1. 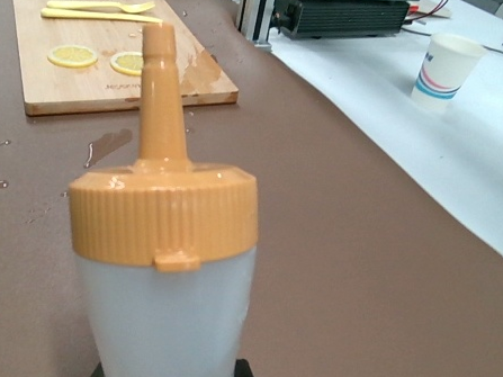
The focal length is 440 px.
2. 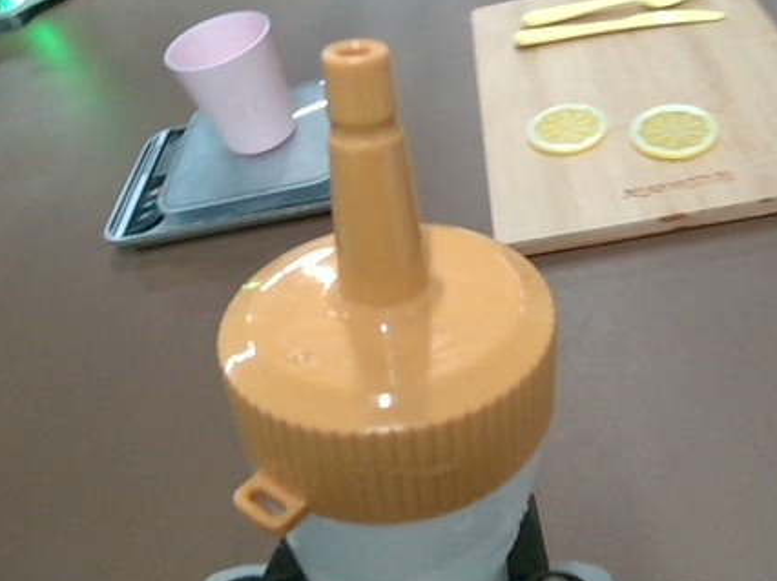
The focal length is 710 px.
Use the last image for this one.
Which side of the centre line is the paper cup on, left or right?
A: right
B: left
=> B: left
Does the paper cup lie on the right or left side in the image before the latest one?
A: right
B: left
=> A: right
